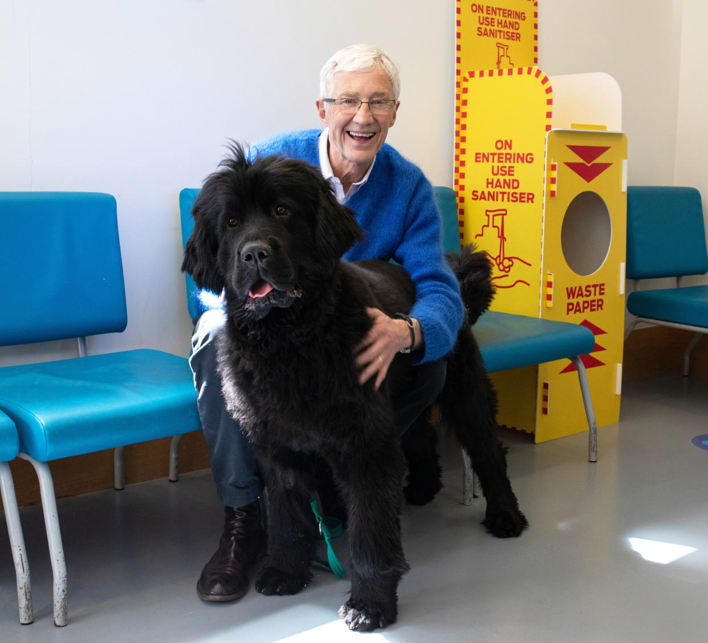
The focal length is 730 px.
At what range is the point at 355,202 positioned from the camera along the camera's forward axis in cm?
202

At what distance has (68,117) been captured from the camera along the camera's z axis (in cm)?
232

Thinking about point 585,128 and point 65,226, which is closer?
point 65,226

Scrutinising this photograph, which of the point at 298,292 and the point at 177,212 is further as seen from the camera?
the point at 177,212

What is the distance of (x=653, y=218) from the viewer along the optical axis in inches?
149

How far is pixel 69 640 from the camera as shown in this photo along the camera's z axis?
163 cm

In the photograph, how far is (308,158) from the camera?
202 cm

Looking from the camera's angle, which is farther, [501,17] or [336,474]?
[501,17]

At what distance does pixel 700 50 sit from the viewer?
4203 mm

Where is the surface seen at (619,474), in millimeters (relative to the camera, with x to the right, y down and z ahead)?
(990, 570, 2721)

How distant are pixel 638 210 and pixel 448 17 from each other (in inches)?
54.0

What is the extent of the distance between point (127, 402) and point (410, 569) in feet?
2.89

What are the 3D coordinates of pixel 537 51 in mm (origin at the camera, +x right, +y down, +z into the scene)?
(904, -1335, 3605)

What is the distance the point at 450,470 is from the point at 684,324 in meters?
1.51

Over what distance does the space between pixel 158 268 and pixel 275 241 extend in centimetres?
130

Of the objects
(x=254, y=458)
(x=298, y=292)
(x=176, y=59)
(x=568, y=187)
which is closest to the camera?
(x=298, y=292)

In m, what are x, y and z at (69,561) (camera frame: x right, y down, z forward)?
(-0.79, 0.67, 2.03)

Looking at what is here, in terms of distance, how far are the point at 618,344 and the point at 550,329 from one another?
0.77 m

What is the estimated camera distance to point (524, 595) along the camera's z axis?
1849 millimetres

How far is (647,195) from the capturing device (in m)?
3.78

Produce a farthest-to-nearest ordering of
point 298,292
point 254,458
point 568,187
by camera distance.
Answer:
point 568,187 > point 254,458 > point 298,292

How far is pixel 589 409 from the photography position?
284 cm

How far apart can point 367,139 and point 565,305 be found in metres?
1.50
